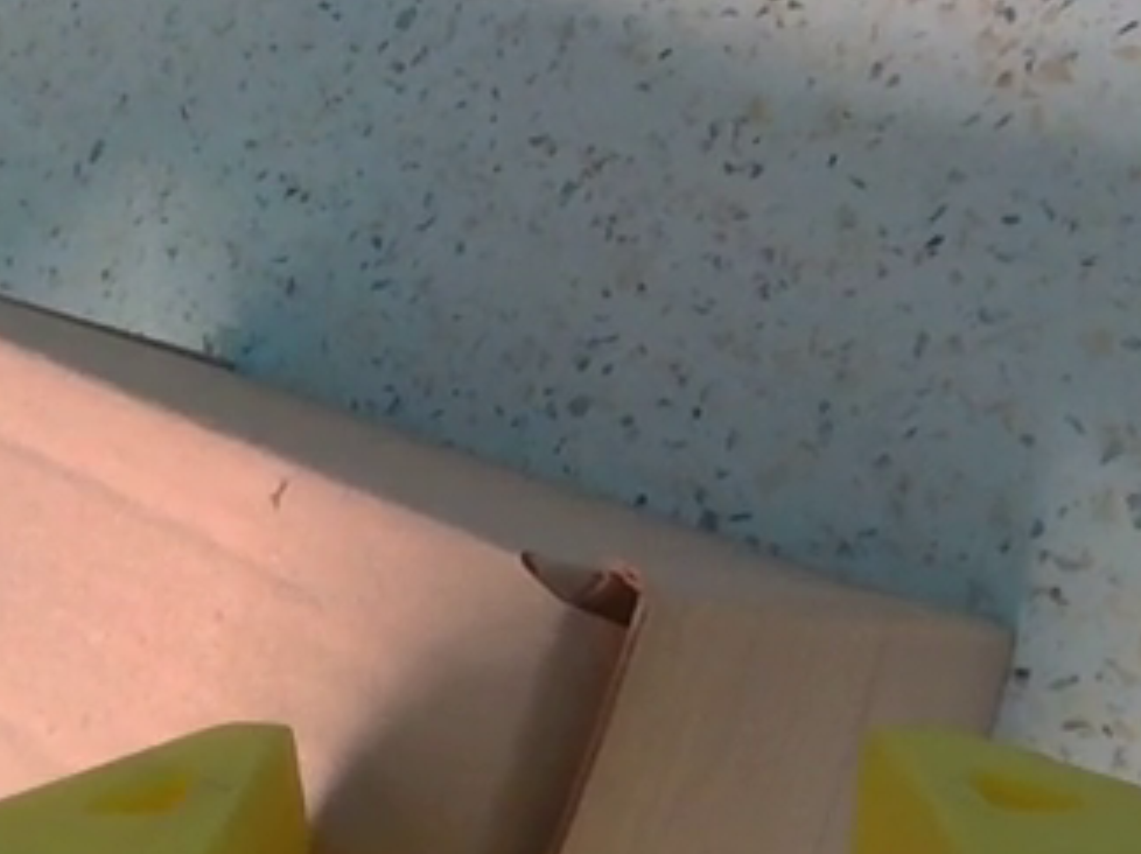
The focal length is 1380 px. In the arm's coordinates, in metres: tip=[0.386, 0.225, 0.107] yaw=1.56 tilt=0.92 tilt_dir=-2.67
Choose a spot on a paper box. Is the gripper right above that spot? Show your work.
Paper box: pixel (8, 547)
Going straight down, the gripper lands at: (575, 792)
Gap right in the image ~ -0.056 m
Gap up in the image ~ 0.019 m
Image right, in the arm's axes = (cos(yaw), sin(yaw)) = (cos(1.56), sin(1.56)) = (0.011, 1.000)
Image up, in the arm's axes = (-sin(yaw), cos(yaw)) = (-1.000, 0.011)
Move = gap right * image right + gap up * image up = -0.056 * (0.011, 1.000) + 0.019 * (-1.000, 0.011) = (-0.020, -0.056) m
Target = tip + move = (0.386, 0.225) + (-0.020, -0.056) = (0.366, 0.169) m
Length of the move = sqrt((-0.020)**2 + (-0.056)**2) = 0.059 m
Lined up (within 0.02 m)? 0.059 >= 0.02, so no
